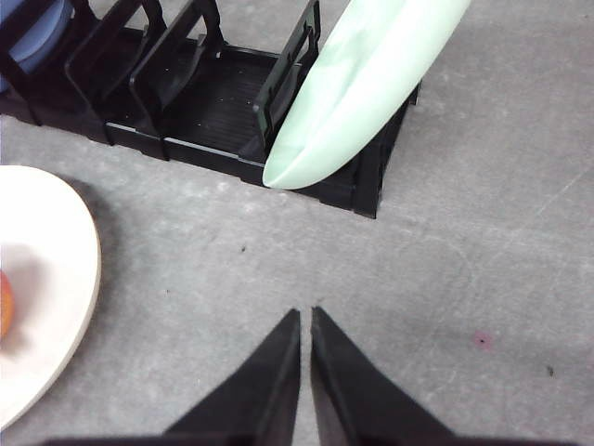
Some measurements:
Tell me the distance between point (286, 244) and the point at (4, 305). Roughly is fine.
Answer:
0.18 meters
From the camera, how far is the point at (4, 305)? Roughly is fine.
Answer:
0.25 meters
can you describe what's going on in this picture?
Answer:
a black dish rack sits on a worn grey surface, with a pale green dish leaning in it and something blue at its far left. a white plate with a reddish, rounded item on it is partly visible at the left edge. dark gripper fingers poke in from the bottom.
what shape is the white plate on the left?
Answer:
round
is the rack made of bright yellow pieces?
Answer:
no, the rack is black.
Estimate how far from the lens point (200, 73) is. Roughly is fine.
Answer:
0.35 meters
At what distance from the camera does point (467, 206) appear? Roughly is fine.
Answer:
0.28 meters
